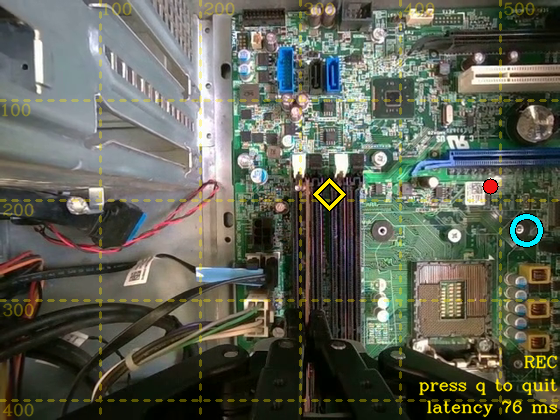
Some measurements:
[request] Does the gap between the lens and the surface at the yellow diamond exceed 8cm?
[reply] yep
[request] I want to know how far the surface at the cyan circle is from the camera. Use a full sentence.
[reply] The z-distance from the camera to the surface at the cyan circle is 18.8cm.
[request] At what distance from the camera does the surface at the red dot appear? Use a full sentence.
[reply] The depth at the surface at the red dot is 18.8cm.
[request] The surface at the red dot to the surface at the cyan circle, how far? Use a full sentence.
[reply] The distance separating the surface at the red dot and the surface at the cyan circle is roughly 3.1cm.
